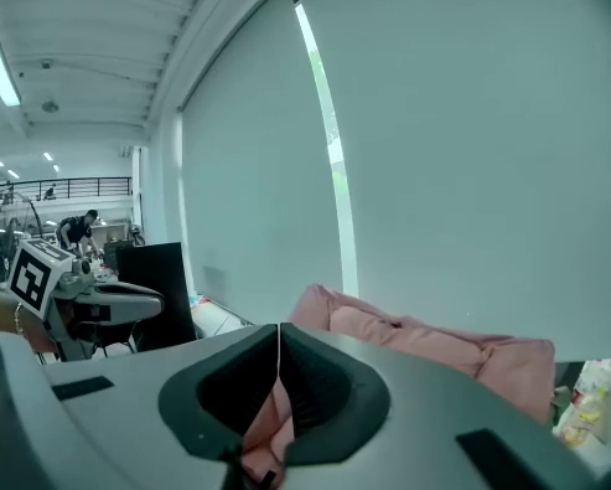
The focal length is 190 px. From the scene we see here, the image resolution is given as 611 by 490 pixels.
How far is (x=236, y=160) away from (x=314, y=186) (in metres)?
0.597

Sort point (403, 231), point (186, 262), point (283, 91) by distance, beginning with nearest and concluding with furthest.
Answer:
point (403, 231), point (283, 91), point (186, 262)

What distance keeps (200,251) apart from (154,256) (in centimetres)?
59.6

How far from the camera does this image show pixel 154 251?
90.6cm

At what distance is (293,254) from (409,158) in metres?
0.582

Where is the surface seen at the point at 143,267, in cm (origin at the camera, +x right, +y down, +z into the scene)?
(-93.8, 14.9, 85.5)

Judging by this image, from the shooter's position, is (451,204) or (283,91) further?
(283,91)

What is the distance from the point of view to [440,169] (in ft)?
1.492

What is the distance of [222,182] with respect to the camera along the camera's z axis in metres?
1.123

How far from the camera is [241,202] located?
40.24 inches

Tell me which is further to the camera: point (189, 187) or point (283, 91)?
point (189, 187)

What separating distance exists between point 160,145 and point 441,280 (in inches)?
96.56

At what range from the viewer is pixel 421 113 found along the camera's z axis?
1.456 feet

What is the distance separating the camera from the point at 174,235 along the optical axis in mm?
1625

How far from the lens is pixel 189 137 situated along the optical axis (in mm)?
1442

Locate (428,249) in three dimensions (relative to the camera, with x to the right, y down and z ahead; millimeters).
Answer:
(361, 18, 515)

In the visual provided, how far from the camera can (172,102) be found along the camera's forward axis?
1.422 metres
